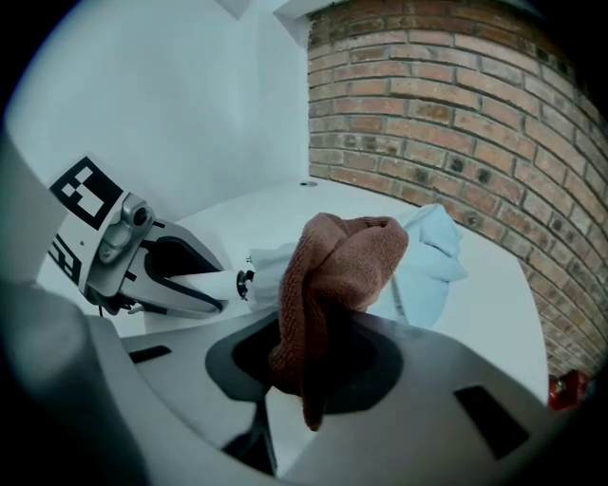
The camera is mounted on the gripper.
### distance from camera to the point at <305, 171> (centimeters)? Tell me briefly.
The point at <305, 171> sits 58.9 centimeters from the camera.

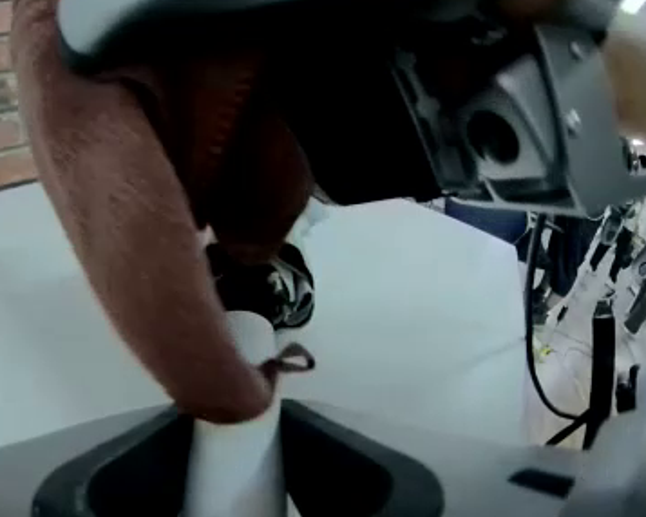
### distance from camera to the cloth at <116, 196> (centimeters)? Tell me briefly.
The cloth at <116, 196> sits 5.1 centimeters from the camera.

